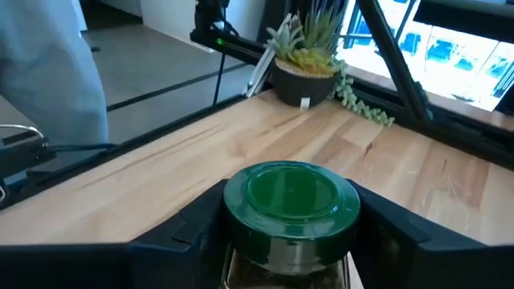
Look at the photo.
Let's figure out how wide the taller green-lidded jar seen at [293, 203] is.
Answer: ~39 millimeters
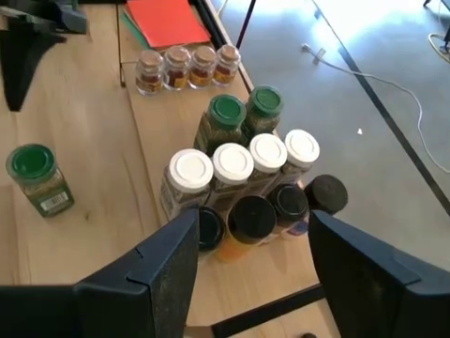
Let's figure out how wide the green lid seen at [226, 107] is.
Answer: ~43 millimeters
